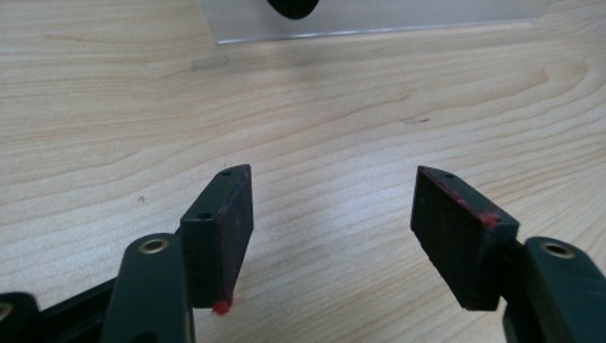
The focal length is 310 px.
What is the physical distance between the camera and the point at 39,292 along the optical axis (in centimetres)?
13.6

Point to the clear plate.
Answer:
[372,22]
